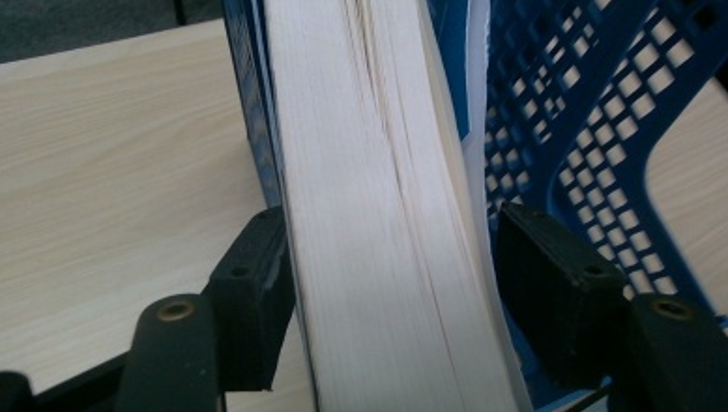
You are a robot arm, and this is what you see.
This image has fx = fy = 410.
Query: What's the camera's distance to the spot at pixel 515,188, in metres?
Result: about 0.287 metres
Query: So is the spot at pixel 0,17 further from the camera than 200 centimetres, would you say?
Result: no
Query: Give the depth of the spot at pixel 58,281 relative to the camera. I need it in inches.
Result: about 11.1 inches
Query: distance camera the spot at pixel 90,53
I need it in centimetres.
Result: about 34.9 centimetres
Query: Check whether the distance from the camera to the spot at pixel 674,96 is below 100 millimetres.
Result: no
